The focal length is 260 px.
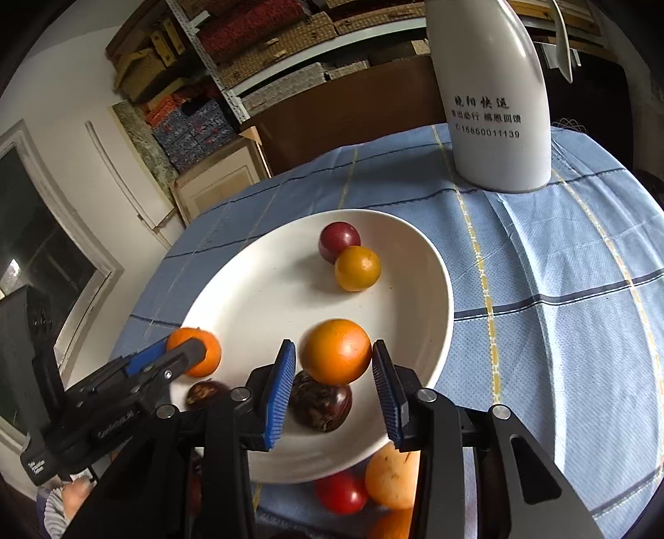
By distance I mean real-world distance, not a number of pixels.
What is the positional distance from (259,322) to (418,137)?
16.51 inches

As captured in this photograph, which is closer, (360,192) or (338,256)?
(338,256)

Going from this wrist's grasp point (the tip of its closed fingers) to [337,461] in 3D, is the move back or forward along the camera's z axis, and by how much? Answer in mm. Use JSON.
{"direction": "back", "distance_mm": 22}

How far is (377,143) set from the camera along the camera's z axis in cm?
44.8

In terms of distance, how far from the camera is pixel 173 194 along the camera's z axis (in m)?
1.204

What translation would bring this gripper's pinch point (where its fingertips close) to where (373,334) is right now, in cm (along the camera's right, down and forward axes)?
(2.8, 0.2, 5.5)

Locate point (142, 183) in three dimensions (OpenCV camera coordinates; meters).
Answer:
(-1.072, -0.554, 1.057)

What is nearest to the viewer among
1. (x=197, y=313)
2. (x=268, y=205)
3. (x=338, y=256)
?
(x=338, y=256)

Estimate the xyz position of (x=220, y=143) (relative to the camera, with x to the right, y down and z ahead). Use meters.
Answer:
(-0.597, -0.734, 1.110)

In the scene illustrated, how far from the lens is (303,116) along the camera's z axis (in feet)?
2.999

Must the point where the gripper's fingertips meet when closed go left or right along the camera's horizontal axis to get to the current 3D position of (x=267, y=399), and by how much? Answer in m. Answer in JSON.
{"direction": "left", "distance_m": 0.023}

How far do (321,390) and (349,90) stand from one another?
41.81 inches

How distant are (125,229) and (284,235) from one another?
1276 mm

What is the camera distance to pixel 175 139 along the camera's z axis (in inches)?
43.01

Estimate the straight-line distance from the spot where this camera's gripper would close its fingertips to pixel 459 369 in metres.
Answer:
0.086

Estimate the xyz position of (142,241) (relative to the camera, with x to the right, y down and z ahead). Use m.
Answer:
(-1.038, -0.223, 1.095)

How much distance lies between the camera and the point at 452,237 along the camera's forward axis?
22.3cm

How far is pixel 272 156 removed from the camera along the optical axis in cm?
105.3

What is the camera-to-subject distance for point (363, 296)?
0.212m

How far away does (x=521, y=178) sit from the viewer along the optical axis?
211mm

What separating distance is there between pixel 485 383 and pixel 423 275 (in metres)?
0.089

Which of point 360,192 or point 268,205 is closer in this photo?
point 360,192

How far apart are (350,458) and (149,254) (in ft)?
4.813

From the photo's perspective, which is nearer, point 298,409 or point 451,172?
point 298,409

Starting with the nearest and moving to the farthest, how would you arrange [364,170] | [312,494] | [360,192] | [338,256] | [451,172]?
[312,494]
[338,256]
[451,172]
[360,192]
[364,170]

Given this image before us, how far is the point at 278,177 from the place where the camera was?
53.1cm

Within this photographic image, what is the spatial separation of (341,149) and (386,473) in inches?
21.52
